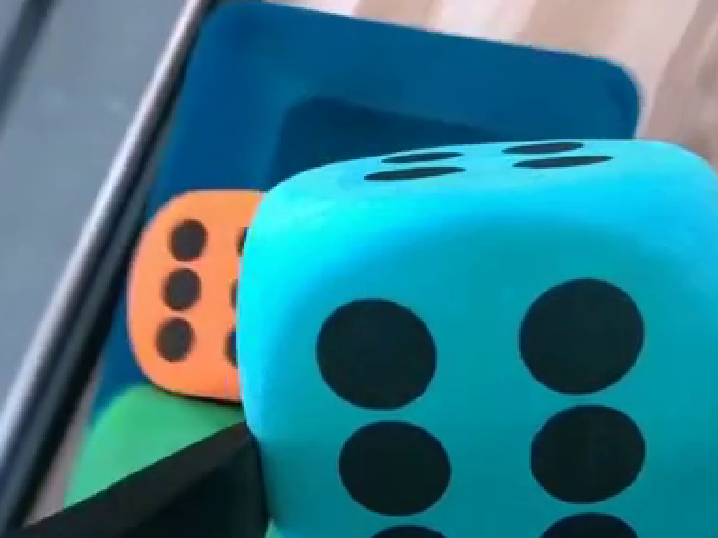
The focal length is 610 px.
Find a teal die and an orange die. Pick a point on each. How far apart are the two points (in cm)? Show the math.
Teal die: pixel (499, 304), depth ~ 8.3 cm
Orange die: pixel (182, 317), depth ~ 22.6 cm
Gap in the image plane ~ 10.5 cm
Depth gap = 22.6 - 8.3 = 14.3 cm
Total distance = sqrt(gap in the image plane**2 + depth gap**2) = sqrt(10.5**2 + 14.3**2) = 17.7 cm
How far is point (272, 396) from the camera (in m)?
0.089
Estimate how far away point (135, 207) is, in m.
0.313
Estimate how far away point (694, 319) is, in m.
0.084
